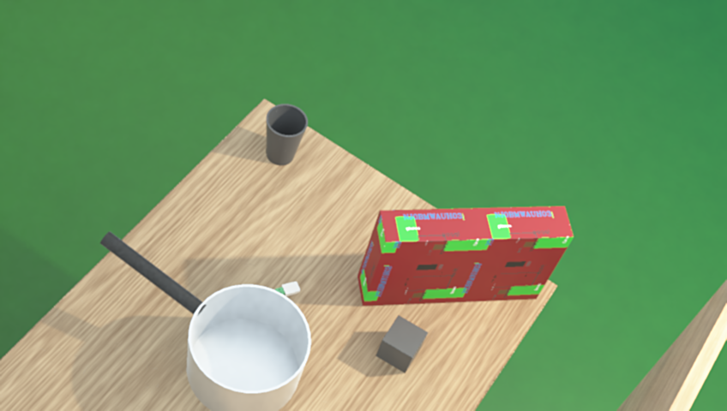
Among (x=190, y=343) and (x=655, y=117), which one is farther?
(x=655, y=117)

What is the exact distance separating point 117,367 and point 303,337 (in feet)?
0.880

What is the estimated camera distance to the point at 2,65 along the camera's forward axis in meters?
2.699

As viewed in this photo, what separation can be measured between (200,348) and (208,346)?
0.042 ft

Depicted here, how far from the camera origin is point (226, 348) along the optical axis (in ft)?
5.604

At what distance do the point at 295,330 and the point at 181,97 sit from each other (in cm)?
118.0

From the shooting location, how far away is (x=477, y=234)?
168.3 cm

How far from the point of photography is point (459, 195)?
2.725 meters

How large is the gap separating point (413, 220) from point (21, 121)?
4.200 feet

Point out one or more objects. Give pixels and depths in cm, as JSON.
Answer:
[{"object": "cup", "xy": [284, 133], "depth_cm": 192.4}, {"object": "box", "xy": [462, 254], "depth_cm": 170.8}]

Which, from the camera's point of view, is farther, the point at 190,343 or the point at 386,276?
the point at 386,276

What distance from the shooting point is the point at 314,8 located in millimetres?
2982

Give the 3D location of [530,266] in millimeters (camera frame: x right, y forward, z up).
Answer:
(253, 1768, -93)

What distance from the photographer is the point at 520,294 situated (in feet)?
6.038

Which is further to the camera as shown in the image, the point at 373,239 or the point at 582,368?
the point at 582,368

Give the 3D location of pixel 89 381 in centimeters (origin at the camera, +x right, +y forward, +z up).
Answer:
(-38.6, 164.4, -24.8)

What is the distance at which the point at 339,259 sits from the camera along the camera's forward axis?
6.023 ft

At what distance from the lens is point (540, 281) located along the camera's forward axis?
181.2cm
